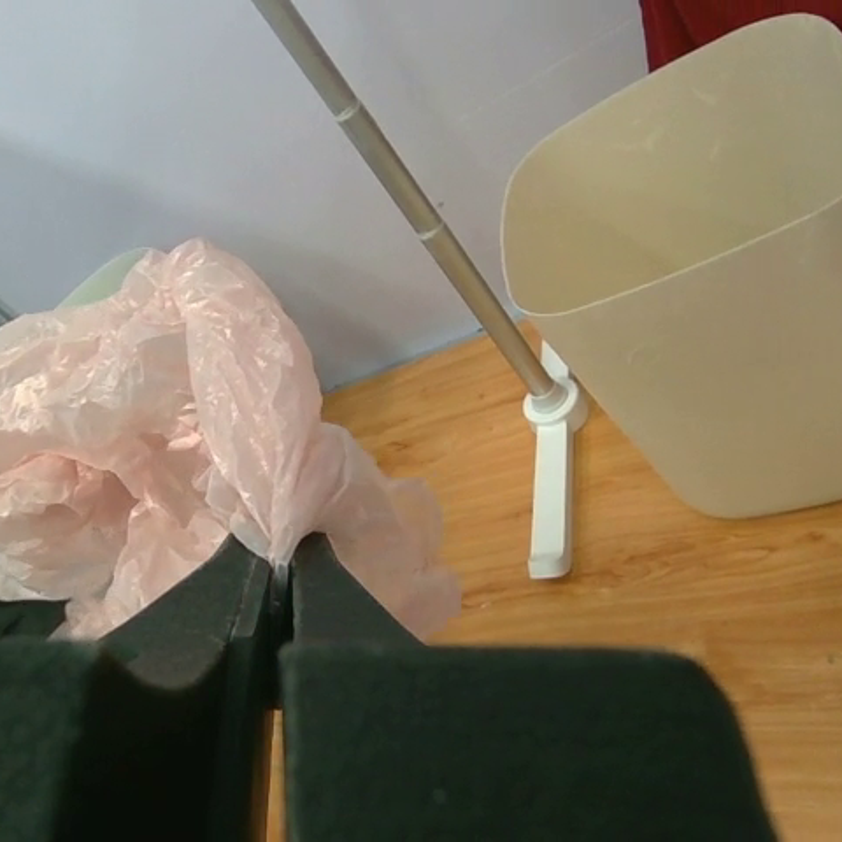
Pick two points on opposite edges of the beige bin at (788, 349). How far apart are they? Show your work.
Actual span: about 32.0 cm
Opposite edges: (671, 64), (761, 514)
Apparent span = sqrt((761 - 671)^2 + (514 - 64)^2) = 459 px
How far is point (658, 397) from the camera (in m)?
0.460
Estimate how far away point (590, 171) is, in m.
0.555
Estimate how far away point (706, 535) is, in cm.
57.3
